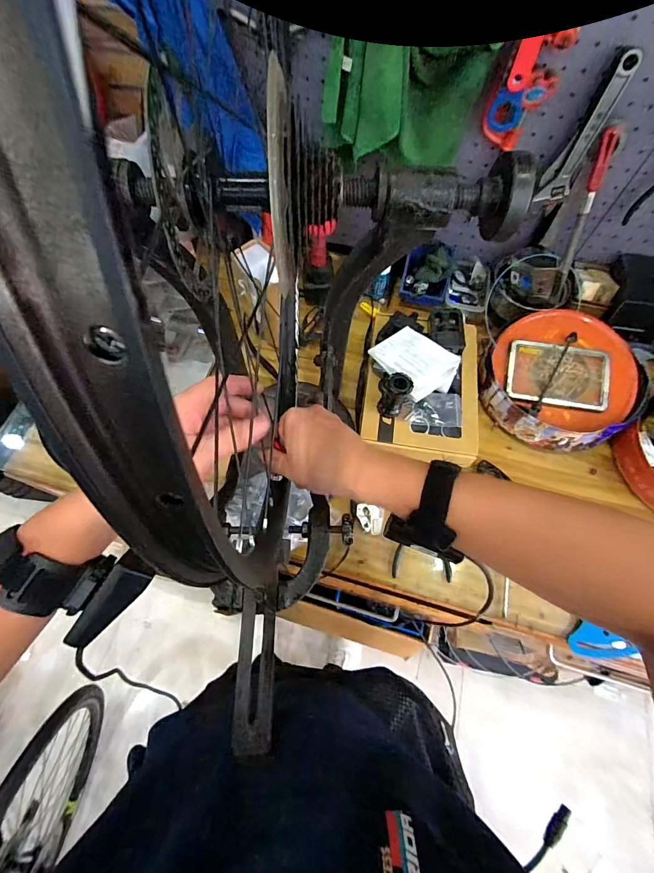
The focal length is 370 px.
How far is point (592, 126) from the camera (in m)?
0.597
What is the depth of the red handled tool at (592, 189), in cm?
68.3
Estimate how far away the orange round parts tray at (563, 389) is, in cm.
73.0
